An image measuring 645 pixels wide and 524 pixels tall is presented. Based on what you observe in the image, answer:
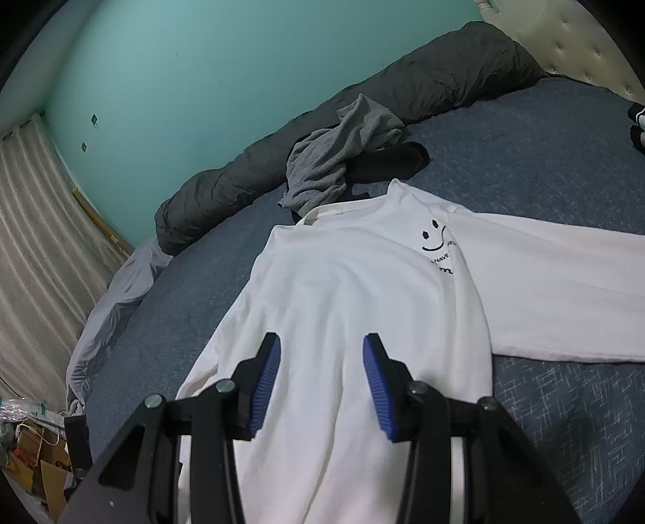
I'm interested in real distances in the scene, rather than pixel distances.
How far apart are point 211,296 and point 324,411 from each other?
16.03 inches

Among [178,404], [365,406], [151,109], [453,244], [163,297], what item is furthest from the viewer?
[151,109]

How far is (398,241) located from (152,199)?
1633 millimetres

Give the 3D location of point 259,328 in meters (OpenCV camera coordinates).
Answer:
(-0.077, 0.065, 0.302)

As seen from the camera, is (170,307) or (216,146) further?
(216,146)

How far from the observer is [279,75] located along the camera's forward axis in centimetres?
81.5

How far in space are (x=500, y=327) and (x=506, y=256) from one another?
7.5 cm

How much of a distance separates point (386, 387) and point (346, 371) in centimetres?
13.2

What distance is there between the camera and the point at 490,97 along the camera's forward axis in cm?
49.2

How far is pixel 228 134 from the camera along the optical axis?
1.02 m

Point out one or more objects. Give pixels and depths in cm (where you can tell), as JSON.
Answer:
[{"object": "white long-sleeved shirt", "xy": [355, 290], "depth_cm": 27.2}, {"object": "grey garment", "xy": [343, 157], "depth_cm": 51.6}, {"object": "teal wall", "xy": [226, 68]}, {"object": "dark rolled duvet", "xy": [443, 68]}]

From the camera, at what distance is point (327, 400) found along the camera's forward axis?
0.19 meters

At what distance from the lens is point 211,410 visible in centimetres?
6.5

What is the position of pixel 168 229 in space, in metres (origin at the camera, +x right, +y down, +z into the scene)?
(-0.724, -0.223, 1.001)

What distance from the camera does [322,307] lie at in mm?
283

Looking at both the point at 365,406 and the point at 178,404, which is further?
the point at 365,406

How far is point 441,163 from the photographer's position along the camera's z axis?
0.39 metres

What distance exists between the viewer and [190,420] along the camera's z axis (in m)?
0.07
